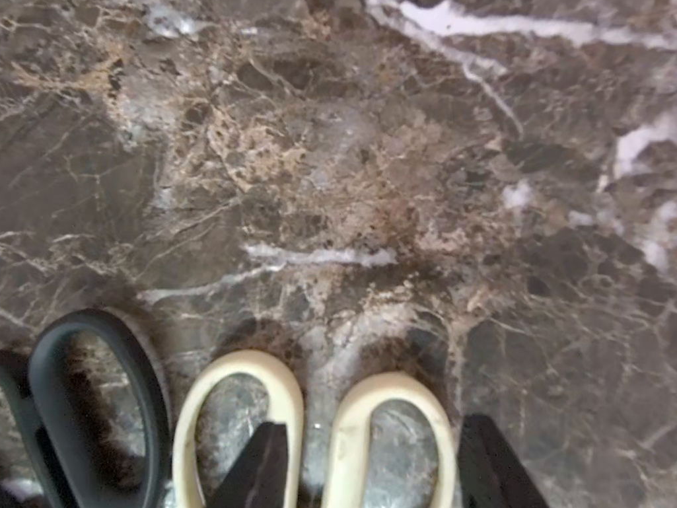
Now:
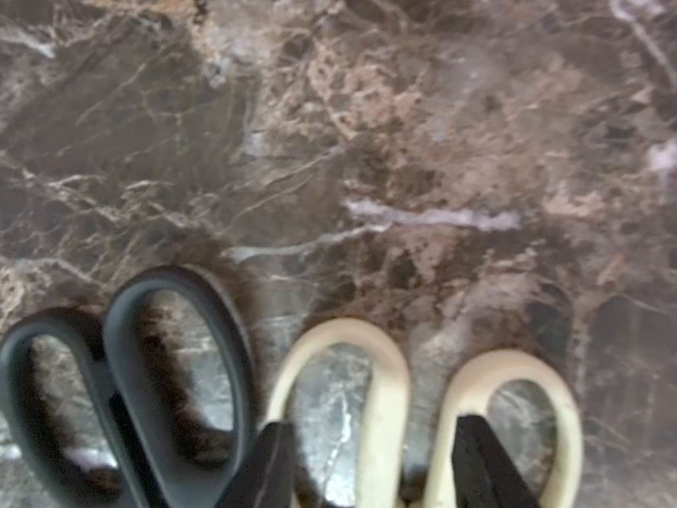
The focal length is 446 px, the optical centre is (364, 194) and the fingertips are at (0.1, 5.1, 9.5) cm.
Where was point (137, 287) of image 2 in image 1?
[60, 329]
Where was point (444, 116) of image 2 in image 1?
[326, 168]
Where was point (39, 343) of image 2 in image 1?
out of view
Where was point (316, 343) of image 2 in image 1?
[220, 373]
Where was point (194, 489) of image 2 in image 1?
out of view
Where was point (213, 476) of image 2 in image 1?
[129, 499]
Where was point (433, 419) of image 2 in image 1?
[328, 438]
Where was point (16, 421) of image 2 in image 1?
out of view
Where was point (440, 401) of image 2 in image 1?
[333, 422]
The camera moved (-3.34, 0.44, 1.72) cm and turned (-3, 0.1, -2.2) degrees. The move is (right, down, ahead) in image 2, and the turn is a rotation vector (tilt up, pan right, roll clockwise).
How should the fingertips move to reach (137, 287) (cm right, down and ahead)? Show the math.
In image 1: (60, 329)
Lens distortion: small
With the camera's turn undone = (60, 329) rotated by (3, -0.1, 2.2) degrees = (59, 292)
Parallax in x = 59 - 137 = -78 px
Pixels from centre = 59 - 364 = -305 px
Depth = (focal length × move right - pixels from centre × move ahead) / parallax = (446 × (-3.34) - (-305) × 1.72) / (-78) = (-1489.64 - (-524.6)) / (-78) = -965.04 / (-78) = 12.4 cm
Right of the camera ≈ -6.3 cm
Down from the camera ≈ 2.4 cm
Offset = (right, down, depth) - fingertips = (-6.3, 2.4, 12.4) - (0.1, 5.1, 9.5) = (-6.4, -2.7, 2.9) cm
Between the fingers? no
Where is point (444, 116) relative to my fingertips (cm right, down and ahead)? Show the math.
In image 1: (326, 168)
Lens distortion: small
With the camera's turn undone = (326, 168) rotated by (3, -0.1, 2.2) degrees = (327, 143)
Parallax in x = 327 - 444 = -117 px
Pixels from centre = 327 - 364 = -37 px
Depth = (focal length × move right - pixels from centre × move ahead) / parallax = (446 × (-3.34) - (-37) × 1.72) / (-117) = (-1489.64 - (-63.64)) / (-117) = -1426 / (-117) = 12.2 cm
Right of the camera = (x - centre x) × depth / focal length = (444 - 364) × 12.2 / 446 = 2.2 cm
Down from the camera = (y - centre y) × depth / focal length = (116 - 194) × 12.2 / 446 = -2.1 cm
Offset = (right, down, depth) - fingertips = (2.2, -2.1, 12.2) - (0.1, 5.1, 9.5) = (2.1, -7.2, 2.7) cm
Between the fingers? no
